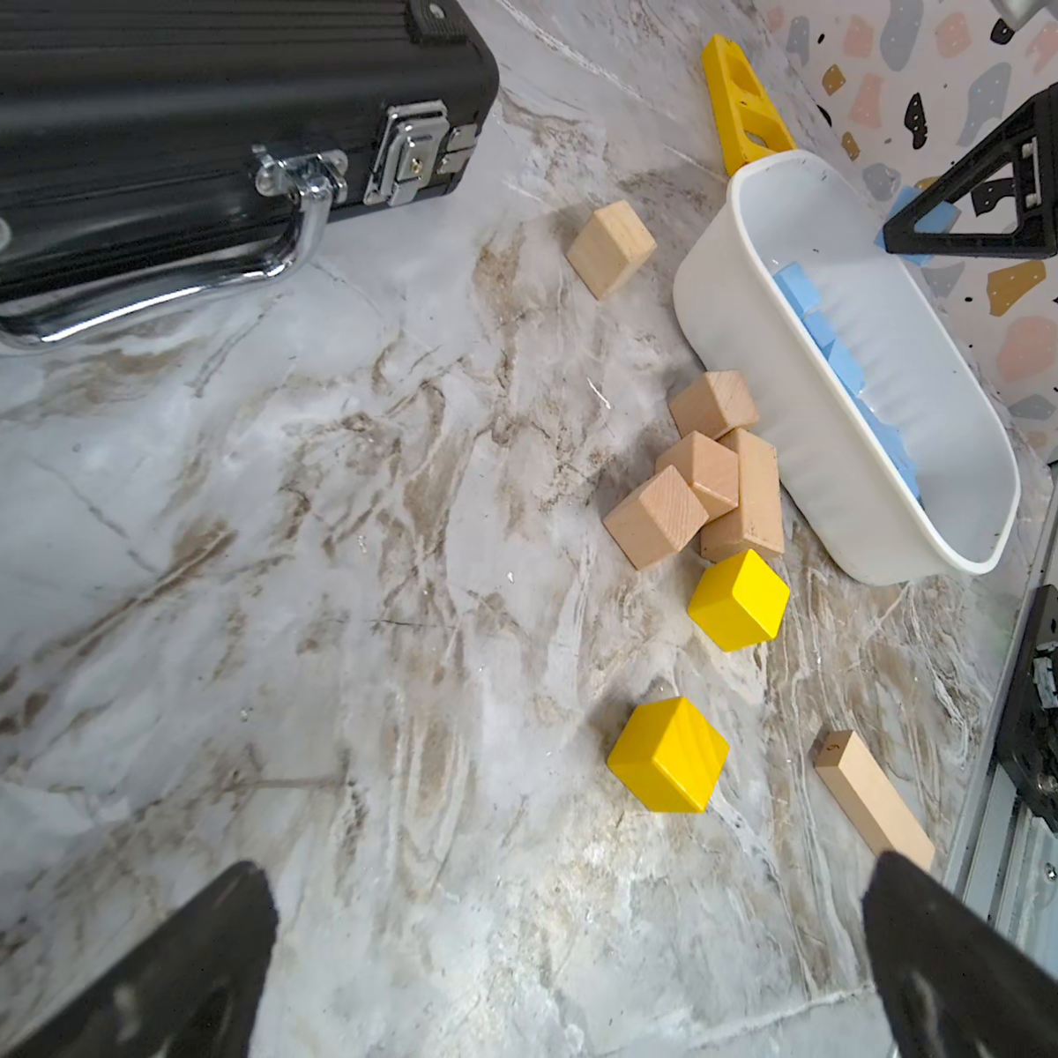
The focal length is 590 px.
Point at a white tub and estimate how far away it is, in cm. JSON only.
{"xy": [793, 214], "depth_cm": 39.5}
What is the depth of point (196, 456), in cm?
19.4
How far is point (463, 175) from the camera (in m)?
0.30
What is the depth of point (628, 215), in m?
0.31
